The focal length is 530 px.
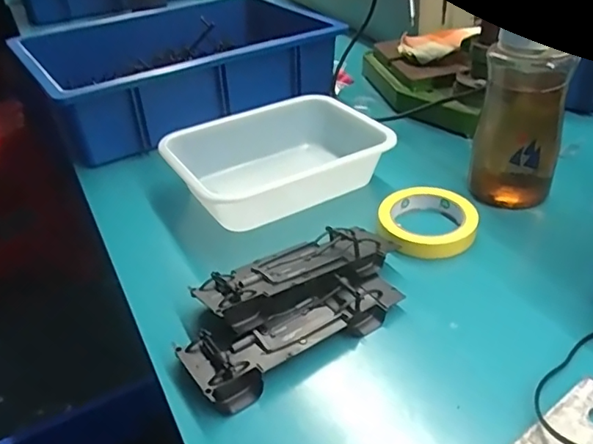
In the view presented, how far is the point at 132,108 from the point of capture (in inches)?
26.72

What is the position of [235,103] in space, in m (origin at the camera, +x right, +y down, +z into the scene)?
(-0.089, -0.174, 0.778)

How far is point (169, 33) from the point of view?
934 millimetres

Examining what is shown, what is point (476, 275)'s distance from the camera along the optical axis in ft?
1.706

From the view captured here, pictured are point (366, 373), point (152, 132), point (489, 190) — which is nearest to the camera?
point (366, 373)

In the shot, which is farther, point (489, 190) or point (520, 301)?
point (489, 190)

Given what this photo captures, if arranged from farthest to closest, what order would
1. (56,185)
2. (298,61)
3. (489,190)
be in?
(56,185) > (298,61) > (489,190)

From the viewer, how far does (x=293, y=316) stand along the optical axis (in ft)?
1.479

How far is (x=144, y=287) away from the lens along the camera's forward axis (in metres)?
0.509

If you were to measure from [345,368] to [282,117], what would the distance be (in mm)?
364

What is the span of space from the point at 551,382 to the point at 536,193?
0.257 meters

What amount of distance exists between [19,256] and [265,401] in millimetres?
1267

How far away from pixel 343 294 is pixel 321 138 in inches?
12.67

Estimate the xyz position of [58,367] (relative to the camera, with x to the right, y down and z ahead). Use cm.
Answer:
(-58.6, 35.8, 130.7)

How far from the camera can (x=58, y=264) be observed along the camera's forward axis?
1308 mm

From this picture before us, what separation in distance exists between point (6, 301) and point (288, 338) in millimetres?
1288

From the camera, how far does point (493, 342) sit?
1.454ft

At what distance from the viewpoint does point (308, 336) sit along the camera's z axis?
0.431 metres

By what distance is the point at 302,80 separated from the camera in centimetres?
82.2

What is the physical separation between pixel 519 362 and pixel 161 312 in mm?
310

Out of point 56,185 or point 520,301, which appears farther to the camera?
point 56,185

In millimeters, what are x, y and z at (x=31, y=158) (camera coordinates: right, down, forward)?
(-724, -174, 1454)

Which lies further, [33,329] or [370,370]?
[33,329]
